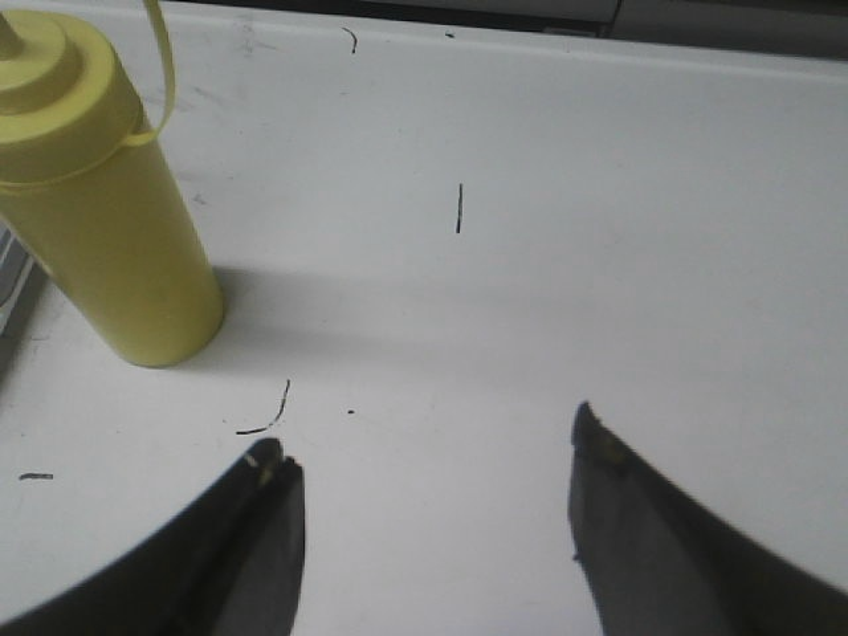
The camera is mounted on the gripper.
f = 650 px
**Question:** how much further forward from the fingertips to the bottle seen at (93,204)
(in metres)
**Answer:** 0.125 m

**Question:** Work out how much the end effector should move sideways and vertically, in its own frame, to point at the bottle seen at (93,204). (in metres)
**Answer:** Left: 0.117 m, up: 0.023 m

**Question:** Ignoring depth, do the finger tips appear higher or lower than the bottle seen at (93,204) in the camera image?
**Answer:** Lower

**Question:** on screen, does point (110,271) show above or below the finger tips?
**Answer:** Above

